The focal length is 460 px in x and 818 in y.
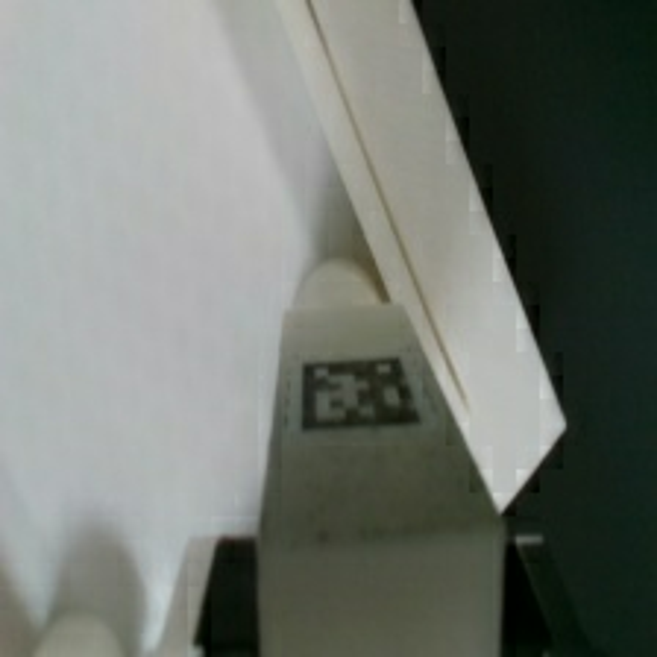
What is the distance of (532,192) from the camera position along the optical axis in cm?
14.9

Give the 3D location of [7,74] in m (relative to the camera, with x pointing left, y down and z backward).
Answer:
(0.098, -0.042, -0.138)

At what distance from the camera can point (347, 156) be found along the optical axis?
0.119m

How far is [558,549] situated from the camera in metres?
0.165

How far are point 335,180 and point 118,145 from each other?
0.066m

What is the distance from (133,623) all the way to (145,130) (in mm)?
94

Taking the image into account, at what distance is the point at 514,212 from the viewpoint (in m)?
0.150

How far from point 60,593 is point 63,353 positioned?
0.048 metres

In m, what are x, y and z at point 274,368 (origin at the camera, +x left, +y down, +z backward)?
(0.019, 0.008, -0.151)

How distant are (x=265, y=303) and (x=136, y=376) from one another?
44 mm

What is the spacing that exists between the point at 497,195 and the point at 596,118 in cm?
3.4

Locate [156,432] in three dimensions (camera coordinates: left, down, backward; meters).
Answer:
(0.058, 0.020, -0.153)

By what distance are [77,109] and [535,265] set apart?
0.479 feet

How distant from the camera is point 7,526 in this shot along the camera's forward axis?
155 millimetres

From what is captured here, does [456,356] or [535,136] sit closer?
[456,356]

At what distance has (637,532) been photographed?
0.542 feet

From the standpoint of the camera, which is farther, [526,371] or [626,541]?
[626,541]

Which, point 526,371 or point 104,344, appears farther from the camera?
point 104,344

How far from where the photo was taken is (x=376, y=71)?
0.117 m

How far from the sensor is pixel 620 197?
151 mm

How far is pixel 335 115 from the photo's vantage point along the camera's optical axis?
0.385 feet
